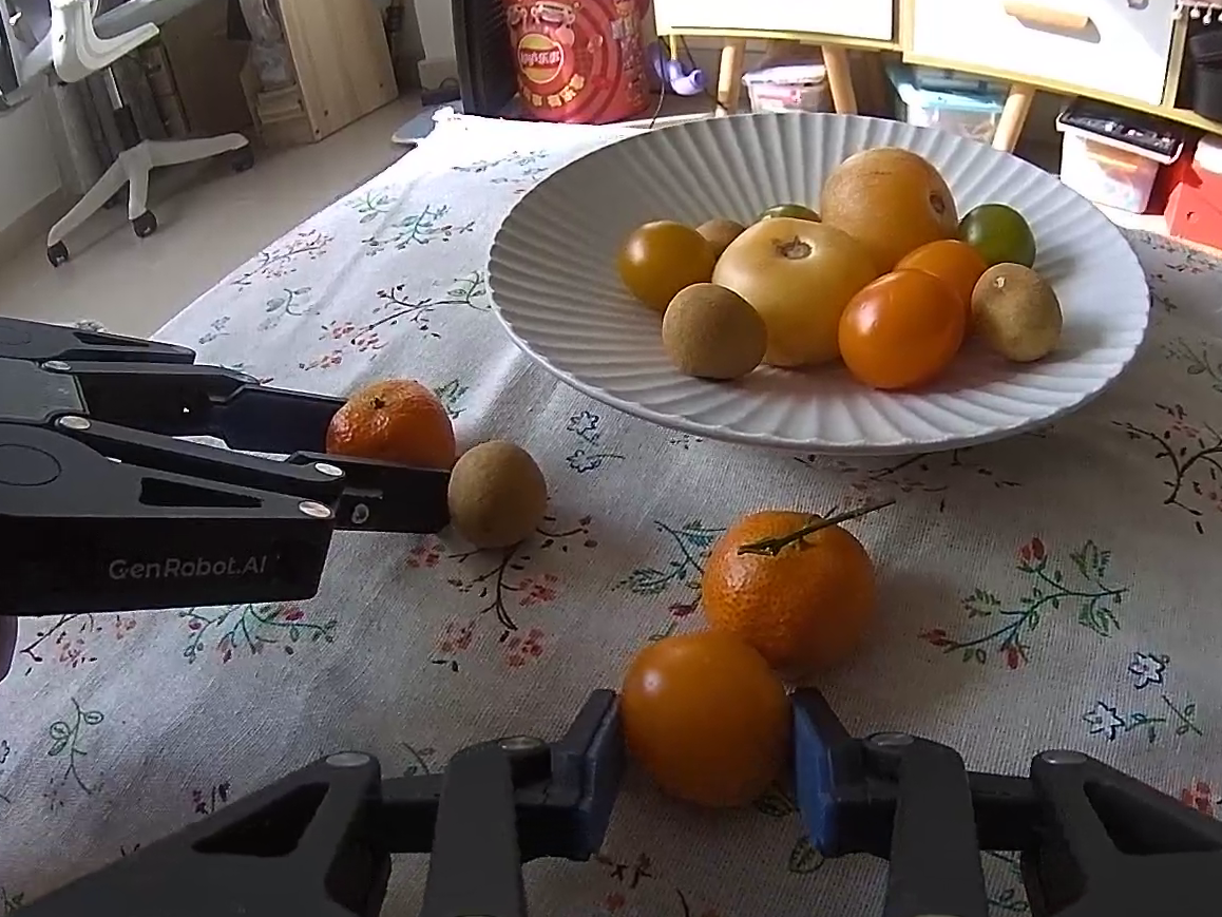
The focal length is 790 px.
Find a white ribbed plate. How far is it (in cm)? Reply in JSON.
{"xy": [560, 302], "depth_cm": 22.4}
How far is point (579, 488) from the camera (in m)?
0.213
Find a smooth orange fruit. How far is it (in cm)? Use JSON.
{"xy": [707, 715], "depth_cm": 13.9}
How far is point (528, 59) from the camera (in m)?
1.191
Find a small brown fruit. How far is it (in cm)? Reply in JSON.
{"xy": [496, 492], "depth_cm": 18.7}
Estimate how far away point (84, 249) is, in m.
1.307
